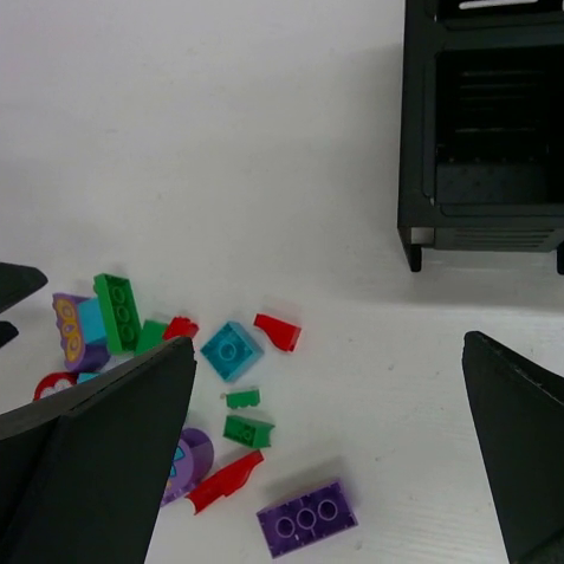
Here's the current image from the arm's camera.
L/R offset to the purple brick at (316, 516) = 1.3 centimetres to the left
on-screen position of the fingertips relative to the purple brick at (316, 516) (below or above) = above
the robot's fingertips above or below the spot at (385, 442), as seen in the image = above
